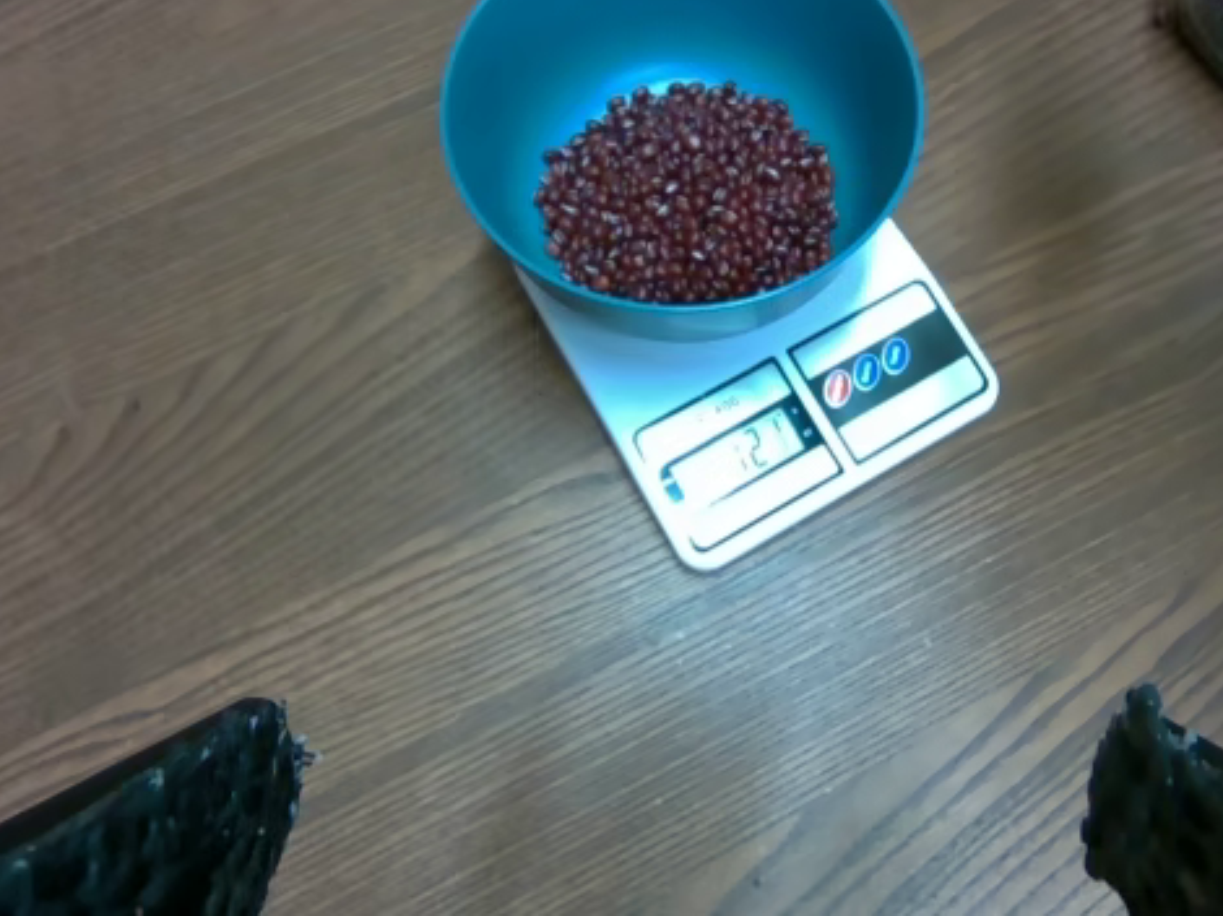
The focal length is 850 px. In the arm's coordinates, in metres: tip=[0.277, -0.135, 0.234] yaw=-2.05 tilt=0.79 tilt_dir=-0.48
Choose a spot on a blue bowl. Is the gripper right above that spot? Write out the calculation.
Blue bowl: at (568, 40)
Spot straight below the gripper: (701, 746)
Error right in the picture ≈ -0.057 m
Error up in the picture ≈ 0.269 m
Picture right, in the arm's axes = (cos(yaw), sin(yaw)) = (cos(-2.05), sin(-2.05)) = (-0.461, -0.887)
Picture up, in the arm's axes = (-sin(yaw), cos(yaw)) = (0.887, -0.461)
Move = error right × picture right + error up × picture up = -0.057 × (-0.461, -0.887) + 0.269 × (0.887, -0.461) = (0.265, -0.073) m
Target = tip + move = (0.277, -0.135) + (0.265, -0.073) = (0.542, -0.208) m
Distance to move = √(0.265² + (-0.073)²) = 0.275 m
Lined up (within 0.02 m)? 0.275 ≥ 0.02, so no
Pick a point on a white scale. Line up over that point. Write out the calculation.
White scale: at (766, 417)
Spot straight below the gripper: (701, 746)
Error right in the picture ≈ 0.025 m
Error up in the picture ≈ 0.128 m
Picture right, in the arm's axes = (cos(yaw), sin(yaw)) = (cos(-2.05), sin(-2.05)) = (-0.461, -0.887)
Picture up, in the arm's axes = (-sin(yaw), cos(yaw)) = (0.887, -0.461)
Move = error right × picture right + error up × picture up = 0.025 × (-0.461, -0.887) + 0.128 × (0.887, -0.461) = (0.102, -0.081) m
Target = tip + move = (0.277, -0.135) + (0.102, -0.081) = (0.379, -0.216) m
Distance to move = √(0.102² + (-0.081)²) = 0.130 m
Lined up already (within 0.02 m)? 0.130 ≥ 0.02, so no
